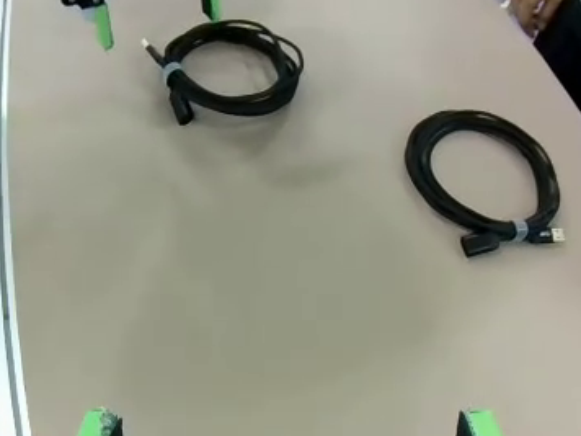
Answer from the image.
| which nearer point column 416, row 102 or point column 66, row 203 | point column 66, row 203 |
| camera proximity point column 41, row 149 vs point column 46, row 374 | point column 46, row 374 |
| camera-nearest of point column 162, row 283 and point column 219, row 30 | point column 162, row 283 |
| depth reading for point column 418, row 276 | 46.6 centimeters |
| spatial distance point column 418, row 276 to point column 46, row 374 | 29.6 centimeters |
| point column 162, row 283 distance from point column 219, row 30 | 28.4 centimeters |
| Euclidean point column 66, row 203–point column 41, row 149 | 6.8 centimeters |
